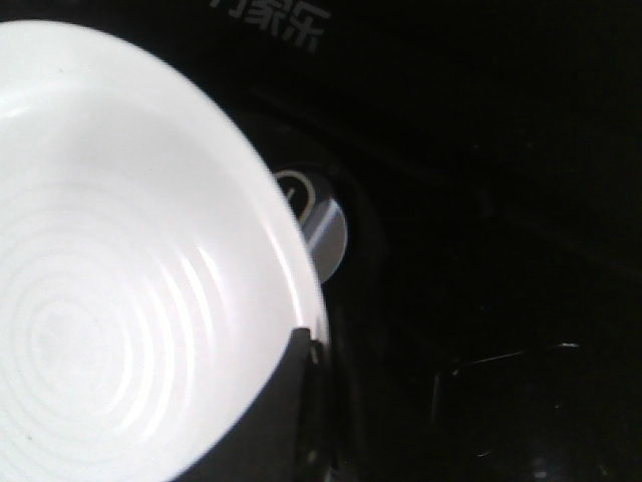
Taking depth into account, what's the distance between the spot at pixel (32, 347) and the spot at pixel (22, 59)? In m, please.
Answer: about 0.081 m
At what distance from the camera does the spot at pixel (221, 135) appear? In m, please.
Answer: about 0.131 m
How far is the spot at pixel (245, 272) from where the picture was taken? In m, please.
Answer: about 0.132 m
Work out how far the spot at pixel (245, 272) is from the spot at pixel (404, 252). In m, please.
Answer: about 0.065 m
